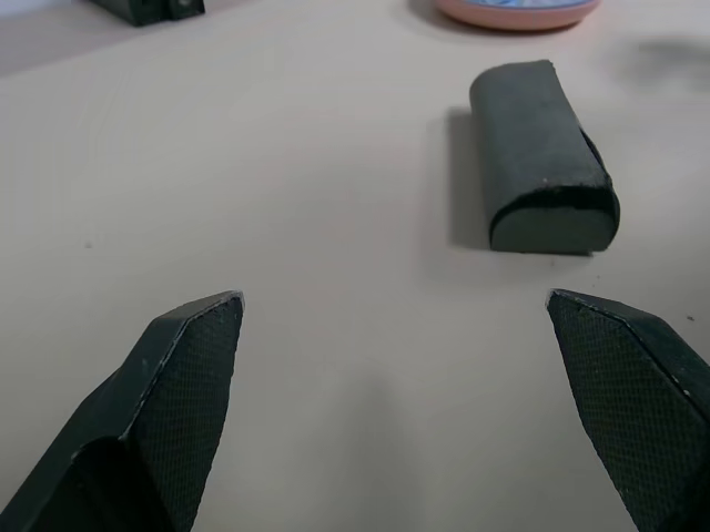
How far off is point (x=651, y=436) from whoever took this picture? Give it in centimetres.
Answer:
6.6 cm
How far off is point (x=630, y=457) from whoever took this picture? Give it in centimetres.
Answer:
7.1 cm
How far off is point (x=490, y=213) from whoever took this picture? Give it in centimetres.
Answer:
21.5 cm
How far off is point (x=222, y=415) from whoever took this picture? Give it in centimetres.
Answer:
8.6 cm
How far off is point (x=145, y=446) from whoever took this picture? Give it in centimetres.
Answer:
5.9 cm
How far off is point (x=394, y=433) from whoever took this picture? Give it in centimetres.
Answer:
14.7 cm
